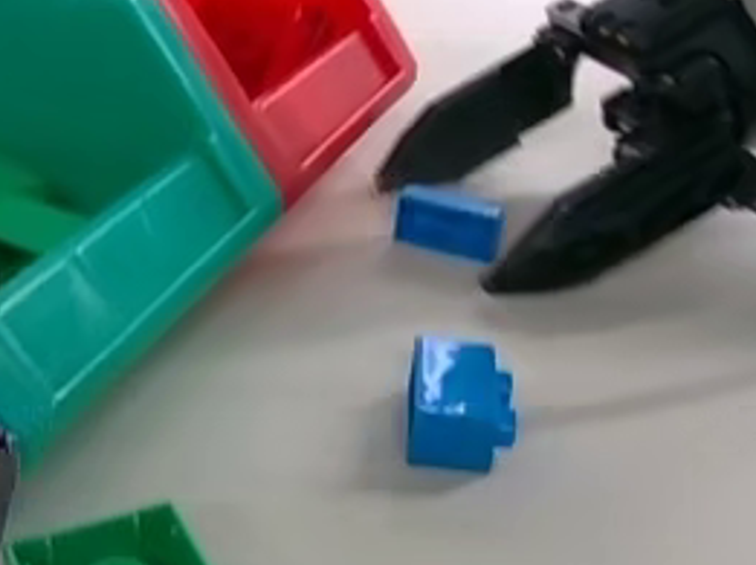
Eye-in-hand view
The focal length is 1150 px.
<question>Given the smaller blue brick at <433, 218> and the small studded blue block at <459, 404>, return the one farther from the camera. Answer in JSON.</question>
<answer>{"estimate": "smaller blue brick"}</answer>
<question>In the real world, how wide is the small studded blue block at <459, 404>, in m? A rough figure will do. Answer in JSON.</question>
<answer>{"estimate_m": 0.02}</answer>
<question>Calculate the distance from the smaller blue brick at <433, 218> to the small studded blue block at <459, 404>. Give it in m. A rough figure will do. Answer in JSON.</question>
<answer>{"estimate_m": 0.10}</answer>
